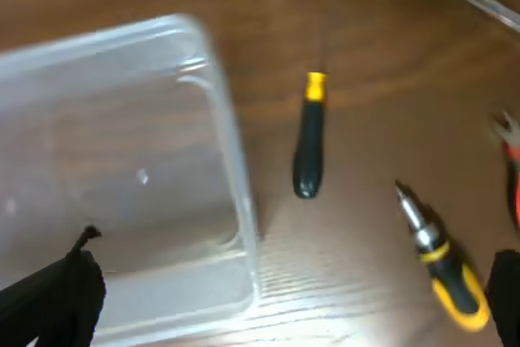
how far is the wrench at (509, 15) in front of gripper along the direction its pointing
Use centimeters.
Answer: 25.8
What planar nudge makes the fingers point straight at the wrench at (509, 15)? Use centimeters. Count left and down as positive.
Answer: -17.0, -2.5
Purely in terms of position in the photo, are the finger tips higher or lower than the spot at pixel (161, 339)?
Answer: higher
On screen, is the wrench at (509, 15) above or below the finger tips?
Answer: above
